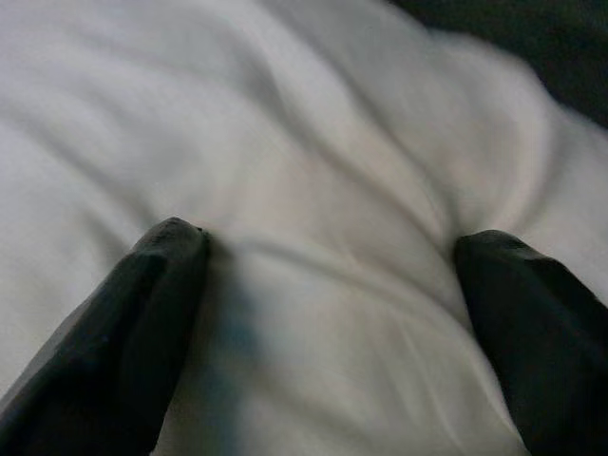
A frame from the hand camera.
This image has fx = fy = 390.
the spot at pixel <471, 261> depth value	8.6 cm.
the spot at pixel <226, 243> depth	9.8 cm.
depth of the spot at pixel <560, 272>	7.2 cm.
the spot at pixel <334, 349> observed depth	8.0 cm.
depth reading for the spot at pixel <256, 382>	8.0 cm.
